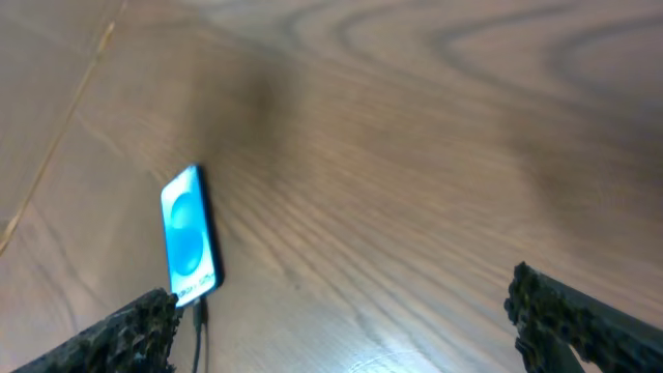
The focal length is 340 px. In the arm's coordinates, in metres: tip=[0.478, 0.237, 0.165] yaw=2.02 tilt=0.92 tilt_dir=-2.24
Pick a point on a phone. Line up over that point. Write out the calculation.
Phone: pixel (192, 247)
Going straight down, the gripper lands at: (449, 312)
Offset right in the picture ≈ -0.269 m
Offset up in the picture ≈ 0.065 m
Picture right, in the arm's axes = (cos(yaw), sin(yaw)) = (cos(2.02), sin(2.02)) = (-0.434, 0.901)
Picture up, in the arm's axes = (-sin(yaw), cos(yaw)) = (-0.901, -0.434)
Move = offset right * picture right + offset up * picture up = -0.269 * (-0.434, 0.901) + 0.065 * (-0.901, -0.434) = (0.058, -0.271) m
Target = tip + move = (0.478, 0.237) + (0.058, -0.271) = (0.536, -0.034) m
Length of the move = sqrt(0.058^2 + (-0.271)^2) = 0.277 m
Already lined up (within 0.02 m)? 0.277 >= 0.02, so no
